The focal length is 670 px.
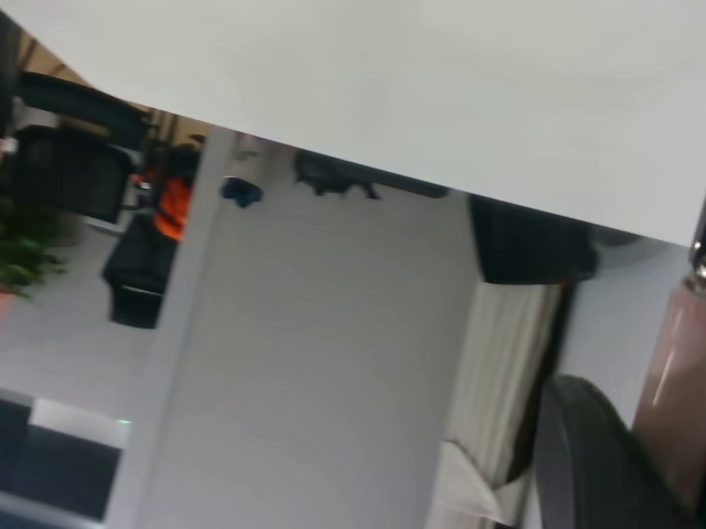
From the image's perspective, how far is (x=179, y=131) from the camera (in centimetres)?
358.5

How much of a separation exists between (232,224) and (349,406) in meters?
0.509

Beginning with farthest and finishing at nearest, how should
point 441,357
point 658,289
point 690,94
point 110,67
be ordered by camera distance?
point 441,357 > point 658,289 > point 110,67 > point 690,94

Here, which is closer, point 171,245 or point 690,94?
point 690,94

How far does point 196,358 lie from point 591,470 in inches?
61.91

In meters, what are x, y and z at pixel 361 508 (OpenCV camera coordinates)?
(0.002, 0.543, 1.559)

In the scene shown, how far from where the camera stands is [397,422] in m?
1.561

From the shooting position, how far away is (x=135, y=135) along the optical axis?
3.085 m

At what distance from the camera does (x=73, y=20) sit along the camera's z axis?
0.460 m

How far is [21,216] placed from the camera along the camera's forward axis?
5118mm

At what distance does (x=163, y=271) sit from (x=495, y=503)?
284.9 centimetres

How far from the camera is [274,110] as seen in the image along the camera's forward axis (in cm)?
54.8

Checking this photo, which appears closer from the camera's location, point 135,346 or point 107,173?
point 107,173

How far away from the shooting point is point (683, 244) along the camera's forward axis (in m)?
0.622

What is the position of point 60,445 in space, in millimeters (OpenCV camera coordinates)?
(-2087, 1206, 4744)

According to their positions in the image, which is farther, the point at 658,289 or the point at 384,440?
the point at 384,440

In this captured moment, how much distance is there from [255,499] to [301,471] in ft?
0.417

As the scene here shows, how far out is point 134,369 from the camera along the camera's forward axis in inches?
194.80

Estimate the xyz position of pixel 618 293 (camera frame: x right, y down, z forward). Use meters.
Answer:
(0.387, 0.032, 1.021)

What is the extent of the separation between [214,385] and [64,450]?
3.703 m

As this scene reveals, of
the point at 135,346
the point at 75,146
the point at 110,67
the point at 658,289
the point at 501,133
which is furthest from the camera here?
the point at 135,346

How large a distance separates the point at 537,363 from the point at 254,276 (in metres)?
0.695

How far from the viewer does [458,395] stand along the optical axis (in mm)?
1451
